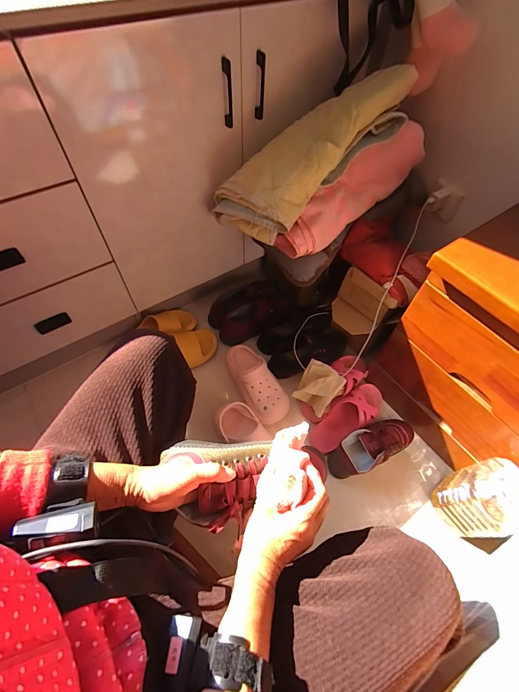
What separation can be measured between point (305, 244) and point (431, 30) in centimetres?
49.7

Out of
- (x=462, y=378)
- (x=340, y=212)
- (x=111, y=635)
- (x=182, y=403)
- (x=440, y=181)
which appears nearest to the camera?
(x=111, y=635)

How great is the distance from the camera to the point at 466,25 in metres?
0.675

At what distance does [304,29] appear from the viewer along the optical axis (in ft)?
2.115

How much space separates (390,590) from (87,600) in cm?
28.9

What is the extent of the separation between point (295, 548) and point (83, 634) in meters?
0.204

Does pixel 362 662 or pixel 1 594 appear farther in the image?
pixel 362 662

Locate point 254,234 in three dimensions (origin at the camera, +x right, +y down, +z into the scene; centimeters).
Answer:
(-1.2, -26.5, 76.4)

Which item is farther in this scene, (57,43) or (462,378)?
(57,43)

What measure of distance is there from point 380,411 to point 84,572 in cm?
79.6

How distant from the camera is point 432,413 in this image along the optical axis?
0.811 meters

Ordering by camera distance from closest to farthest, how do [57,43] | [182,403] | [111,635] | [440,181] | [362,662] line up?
[111,635] → [362,662] → [182,403] → [440,181] → [57,43]

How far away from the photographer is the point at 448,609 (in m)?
0.328

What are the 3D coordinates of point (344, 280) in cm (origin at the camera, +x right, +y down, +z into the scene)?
(23.0, -17.7, 86.9)

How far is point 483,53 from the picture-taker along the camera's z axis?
2.349 ft

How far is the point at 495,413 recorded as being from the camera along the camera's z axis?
0.652m

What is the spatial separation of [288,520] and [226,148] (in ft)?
2.610

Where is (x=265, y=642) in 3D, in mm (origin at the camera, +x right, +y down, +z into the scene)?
(6, 273, 296)

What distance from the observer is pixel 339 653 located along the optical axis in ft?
1.003

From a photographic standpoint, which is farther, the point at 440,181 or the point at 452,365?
the point at 440,181

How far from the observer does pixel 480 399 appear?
67.0 cm

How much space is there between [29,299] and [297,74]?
0.788 m

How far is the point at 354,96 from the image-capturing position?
67.9 centimetres
